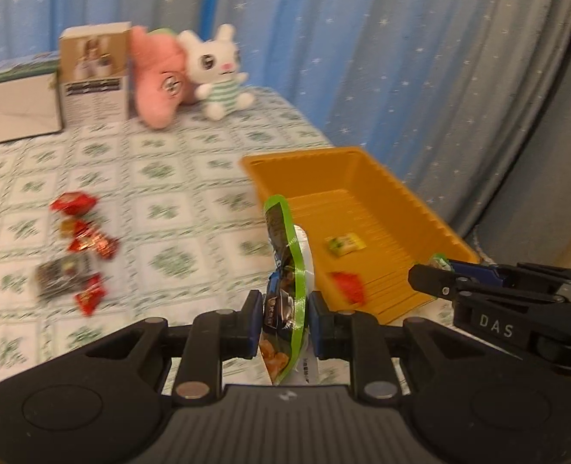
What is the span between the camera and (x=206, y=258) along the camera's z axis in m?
0.37

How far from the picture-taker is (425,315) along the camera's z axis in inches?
14.45

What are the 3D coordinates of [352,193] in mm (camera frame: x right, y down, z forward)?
(109, -63, 518)

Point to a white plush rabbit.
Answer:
[218,73]

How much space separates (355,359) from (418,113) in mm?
1149

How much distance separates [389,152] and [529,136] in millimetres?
598

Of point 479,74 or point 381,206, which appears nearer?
point 381,206

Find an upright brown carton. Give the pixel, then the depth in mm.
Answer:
[95, 73], 464 mm

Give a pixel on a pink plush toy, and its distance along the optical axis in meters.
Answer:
[160,81], 0.536 meters

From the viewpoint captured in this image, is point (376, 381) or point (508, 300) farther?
point (508, 300)

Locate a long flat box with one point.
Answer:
(3, 116)

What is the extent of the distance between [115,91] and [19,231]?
329mm

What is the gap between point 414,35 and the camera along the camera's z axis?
792 mm

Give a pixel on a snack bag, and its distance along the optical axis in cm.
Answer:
[285,275], 14.6 cm

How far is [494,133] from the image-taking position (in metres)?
0.98

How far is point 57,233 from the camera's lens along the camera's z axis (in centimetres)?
33.5

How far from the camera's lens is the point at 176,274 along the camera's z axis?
34.2 centimetres

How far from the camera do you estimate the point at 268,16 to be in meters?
0.68

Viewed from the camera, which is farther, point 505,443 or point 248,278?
point 248,278

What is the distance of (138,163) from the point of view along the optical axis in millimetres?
459

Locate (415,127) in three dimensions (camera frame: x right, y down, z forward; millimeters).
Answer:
(478, -380, 1072)

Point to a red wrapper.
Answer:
[349,286]

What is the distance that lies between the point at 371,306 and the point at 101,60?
594 millimetres
